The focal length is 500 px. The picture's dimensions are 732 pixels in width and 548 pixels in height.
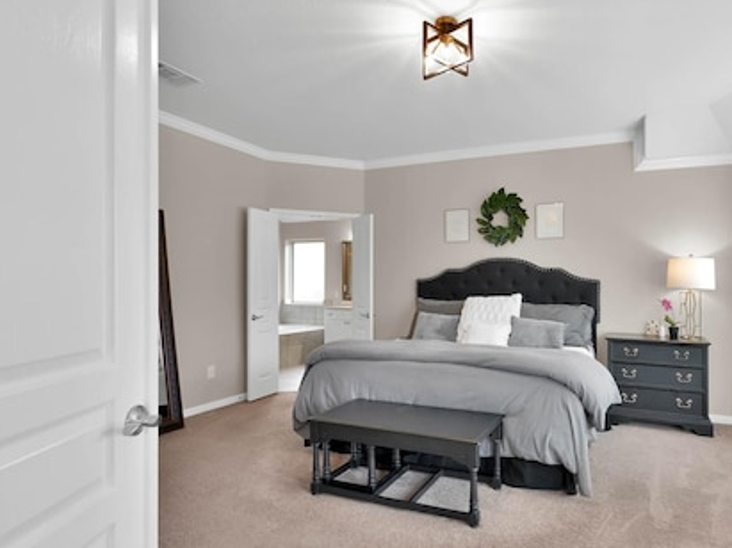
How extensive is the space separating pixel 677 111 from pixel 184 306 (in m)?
4.47

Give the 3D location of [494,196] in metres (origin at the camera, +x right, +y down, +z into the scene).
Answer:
(1.30, -0.77, 4.97)

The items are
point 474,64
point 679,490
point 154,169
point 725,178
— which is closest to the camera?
point 154,169

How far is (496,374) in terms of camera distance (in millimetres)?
2889

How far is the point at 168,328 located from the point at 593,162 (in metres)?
4.03

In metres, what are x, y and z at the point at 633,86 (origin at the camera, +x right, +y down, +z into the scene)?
(1.93, -1.35, 3.46)

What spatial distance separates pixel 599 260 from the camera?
447 cm

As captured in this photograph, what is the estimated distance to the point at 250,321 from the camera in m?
5.20

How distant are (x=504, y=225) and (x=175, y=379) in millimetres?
3316

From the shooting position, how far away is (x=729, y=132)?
3758 millimetres

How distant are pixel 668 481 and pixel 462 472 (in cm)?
126

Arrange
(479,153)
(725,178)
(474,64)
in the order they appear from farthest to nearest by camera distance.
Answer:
(479,153)
(725,178)
(474,64)

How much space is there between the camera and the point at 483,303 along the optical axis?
14.7 feet

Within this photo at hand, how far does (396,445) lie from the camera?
2547mm

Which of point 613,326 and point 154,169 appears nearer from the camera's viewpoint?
point 154,169

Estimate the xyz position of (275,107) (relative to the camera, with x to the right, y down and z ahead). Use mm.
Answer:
(-693, -1326, 4273)

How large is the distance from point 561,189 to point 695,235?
4.13ft

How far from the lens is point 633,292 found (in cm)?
430

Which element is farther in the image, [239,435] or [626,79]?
[239,435]

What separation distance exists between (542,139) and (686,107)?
1.29 m

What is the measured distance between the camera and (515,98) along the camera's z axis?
3.83 m

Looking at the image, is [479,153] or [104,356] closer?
[104,356]

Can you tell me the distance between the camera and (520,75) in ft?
11.2
